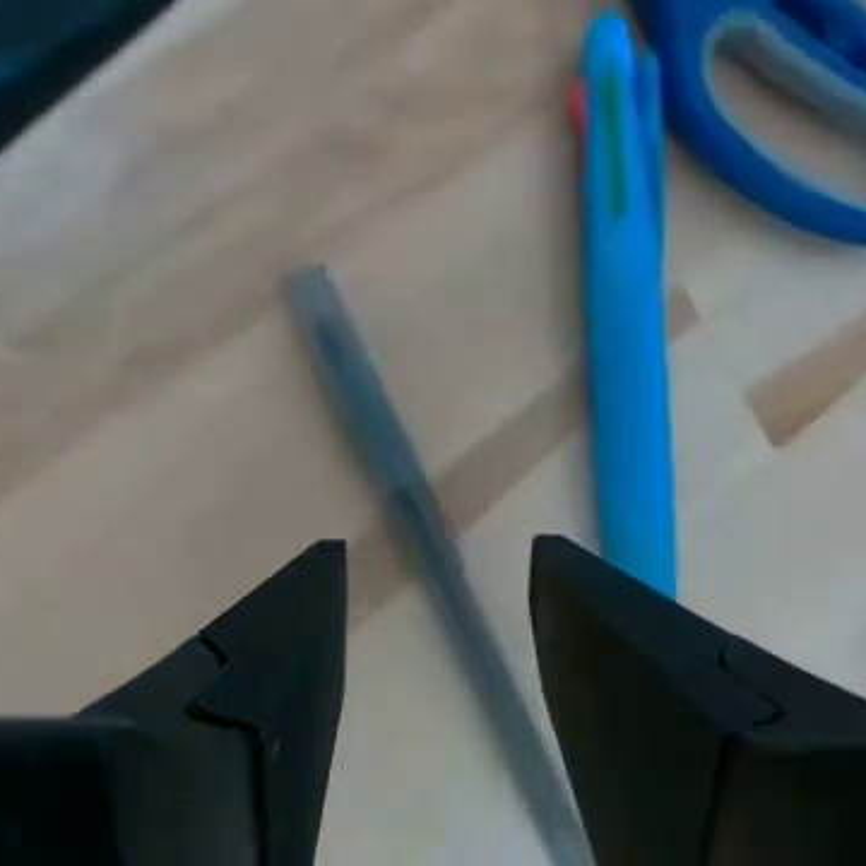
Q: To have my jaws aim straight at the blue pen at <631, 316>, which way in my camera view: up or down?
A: up
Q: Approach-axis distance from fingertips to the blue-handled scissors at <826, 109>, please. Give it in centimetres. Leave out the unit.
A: 7.6
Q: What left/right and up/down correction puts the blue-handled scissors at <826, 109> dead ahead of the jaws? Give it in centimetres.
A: right by 8.3, up by 6.5
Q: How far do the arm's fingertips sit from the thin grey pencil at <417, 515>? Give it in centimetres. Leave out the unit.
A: 4.1
